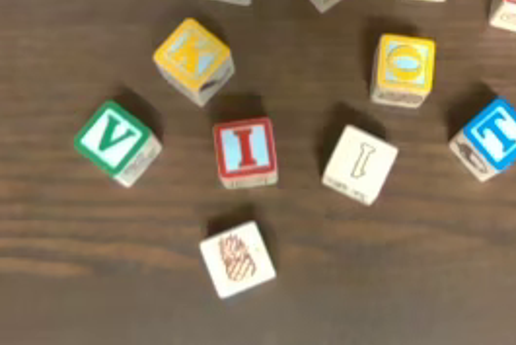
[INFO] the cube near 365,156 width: 3.2cm.
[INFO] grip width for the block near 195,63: 3.8cm.
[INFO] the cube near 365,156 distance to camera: 33.2cm.
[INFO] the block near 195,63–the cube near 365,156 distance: 10.2cm.
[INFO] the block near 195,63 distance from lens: 33.4cm.
